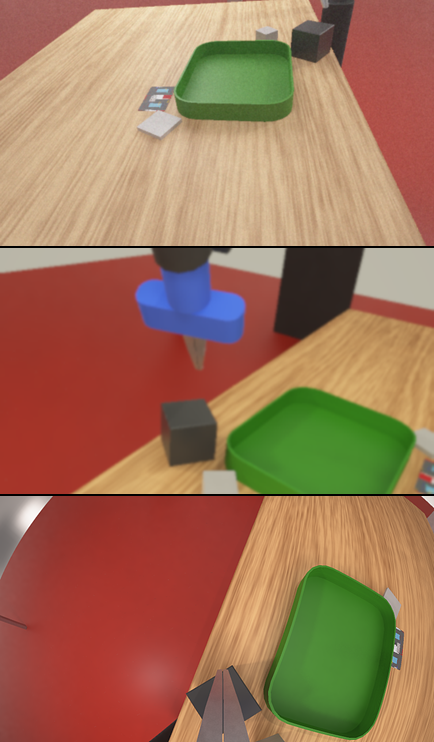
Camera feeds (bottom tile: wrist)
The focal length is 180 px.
What distance separates the card at 398,649 from the camera? Use m. Just the number.
Answer:
0.241
What distance separates the tray at 333,657 from the camera? Use m. Just the number.
Answer:
0.253
What distance separates the tile at 392,601 from the camera? Use m. Just the number.
Answer:
0.262
Does the robot need to move its hand up or down, as its camera sees things, to point at the tile at 392,601?
Answer:
up
gripper to the tray at 333,657: go left or go right?
Answer:
right
Is the target, the card at 398,649, left or right of where the fingers are?
Answer:
right
What is the lateral distance, with direction, from the gripper tips to the tile at 392,601? Use m. Just the number. Use signs: + is right.
Answer:
+0.366
